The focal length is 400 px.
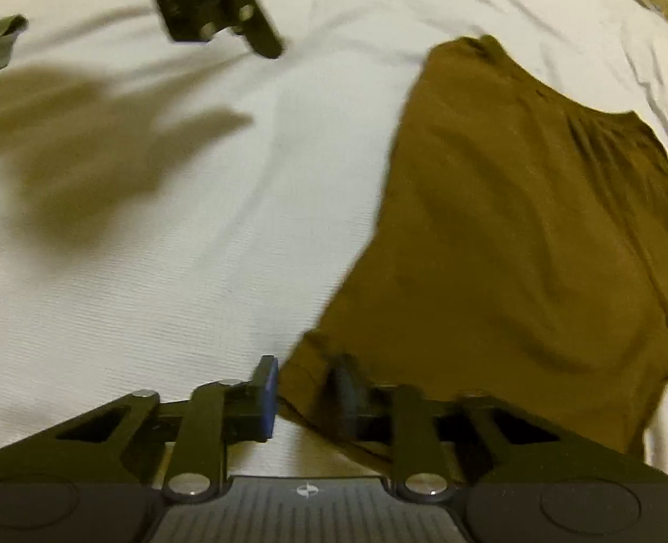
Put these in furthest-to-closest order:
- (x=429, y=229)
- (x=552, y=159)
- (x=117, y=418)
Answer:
(x=552, y=159), (x=429, y=229), (x=117, y=418)

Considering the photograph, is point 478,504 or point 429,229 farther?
point 429,229

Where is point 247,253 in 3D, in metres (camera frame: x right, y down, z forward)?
(-0.042, -0.009, 0.188)

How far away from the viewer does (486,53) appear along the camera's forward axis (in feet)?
1.063

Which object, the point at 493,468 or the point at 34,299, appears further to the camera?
the point at 34,299

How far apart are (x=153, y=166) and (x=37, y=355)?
0.113m

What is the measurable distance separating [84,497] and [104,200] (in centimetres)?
16.8

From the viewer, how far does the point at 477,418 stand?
78 millimetres

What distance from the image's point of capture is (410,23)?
322 millimetres

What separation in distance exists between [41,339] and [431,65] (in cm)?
32.3

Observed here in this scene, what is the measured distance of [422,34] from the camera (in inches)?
12.61

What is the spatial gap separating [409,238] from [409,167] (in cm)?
4.8

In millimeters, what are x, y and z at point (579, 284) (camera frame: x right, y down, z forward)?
(170, 8, 237)

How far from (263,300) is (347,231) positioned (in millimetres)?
60

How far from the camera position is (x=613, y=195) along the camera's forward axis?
0.305m

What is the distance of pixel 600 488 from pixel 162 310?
170 mm

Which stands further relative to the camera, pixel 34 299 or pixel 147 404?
pixel 34 299

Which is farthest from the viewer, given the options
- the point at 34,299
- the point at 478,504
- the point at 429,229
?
the point at 429,229

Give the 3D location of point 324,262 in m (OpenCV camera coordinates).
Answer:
(-0.005, -0.004, 0.198)

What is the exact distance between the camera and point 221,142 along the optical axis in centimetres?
20.9

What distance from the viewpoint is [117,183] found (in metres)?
0.180

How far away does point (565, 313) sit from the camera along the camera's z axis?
22.0 centimetres

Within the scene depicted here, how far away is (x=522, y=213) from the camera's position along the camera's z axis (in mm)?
238
